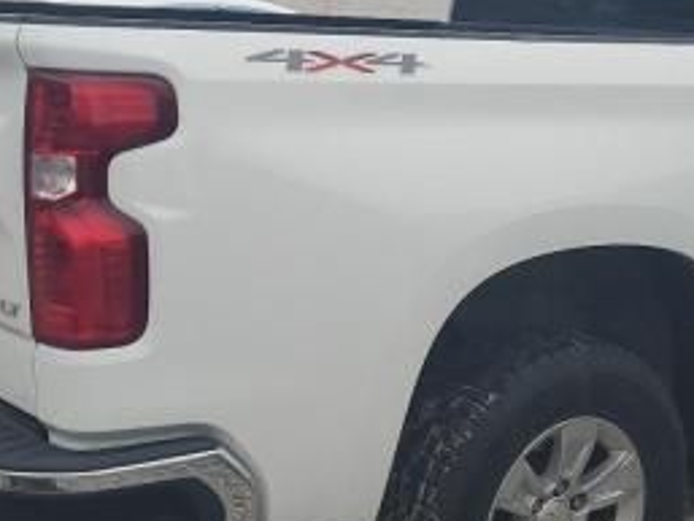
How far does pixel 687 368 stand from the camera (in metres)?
3.36

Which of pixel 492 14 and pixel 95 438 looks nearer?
pixel 95 438

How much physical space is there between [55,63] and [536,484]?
1.35 metres

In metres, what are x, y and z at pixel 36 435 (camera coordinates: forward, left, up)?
(2.46, 0.54, -0.31)

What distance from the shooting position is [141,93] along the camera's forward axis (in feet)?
7.56

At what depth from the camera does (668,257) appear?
3.09 metres

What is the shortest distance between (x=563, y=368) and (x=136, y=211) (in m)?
1.02

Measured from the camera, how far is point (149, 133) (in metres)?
2.32

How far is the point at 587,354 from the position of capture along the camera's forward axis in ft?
9.57

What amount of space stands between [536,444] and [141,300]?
3.17 ft

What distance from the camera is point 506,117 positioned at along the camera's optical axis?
272cm

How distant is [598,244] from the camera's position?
287 centimetres

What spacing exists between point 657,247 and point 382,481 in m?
0.83

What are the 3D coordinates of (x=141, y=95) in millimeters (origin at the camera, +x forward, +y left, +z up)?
(2305, 335, 272)

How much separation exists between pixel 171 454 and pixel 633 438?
3.75 ft

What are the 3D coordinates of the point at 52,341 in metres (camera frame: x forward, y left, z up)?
(2.38, 0.50, -0.14)

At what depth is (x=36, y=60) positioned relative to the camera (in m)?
2.32

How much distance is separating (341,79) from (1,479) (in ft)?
2.98

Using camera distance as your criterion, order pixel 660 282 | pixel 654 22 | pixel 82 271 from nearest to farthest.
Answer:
pixel 82 271 → pixel 660 282 → pixel 654 22

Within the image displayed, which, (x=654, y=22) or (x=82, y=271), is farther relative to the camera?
(x=654, y=22)

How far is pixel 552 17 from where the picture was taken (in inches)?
172

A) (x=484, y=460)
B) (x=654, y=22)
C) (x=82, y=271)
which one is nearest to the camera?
(x=82, y=271)
